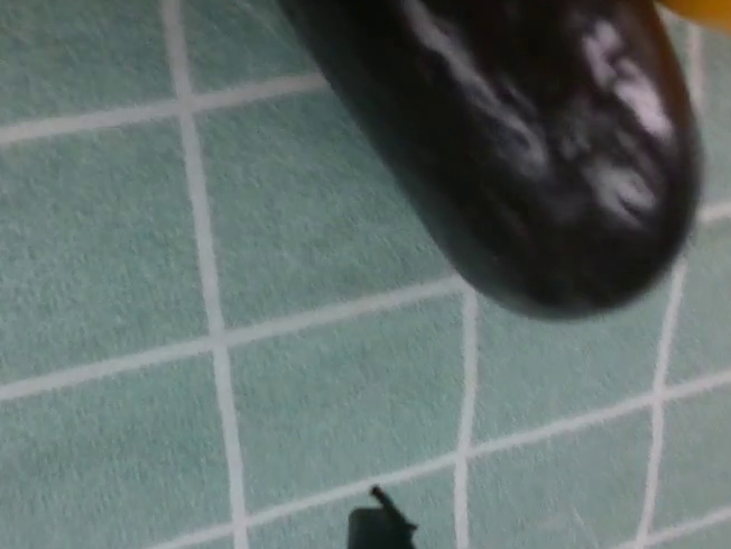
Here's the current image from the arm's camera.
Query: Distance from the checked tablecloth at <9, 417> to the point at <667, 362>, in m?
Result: Approximately 0.142 meters.
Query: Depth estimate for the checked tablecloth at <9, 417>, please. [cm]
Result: Approximately 16.3 centimeters.
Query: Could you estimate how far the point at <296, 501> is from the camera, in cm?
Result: Approximately 19.7 centimeters.
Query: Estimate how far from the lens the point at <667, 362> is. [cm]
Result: Approximately 23.0 centimeters.
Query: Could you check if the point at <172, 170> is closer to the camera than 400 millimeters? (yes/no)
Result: Yes.
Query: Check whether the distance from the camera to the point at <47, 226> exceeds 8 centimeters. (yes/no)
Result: Yes.
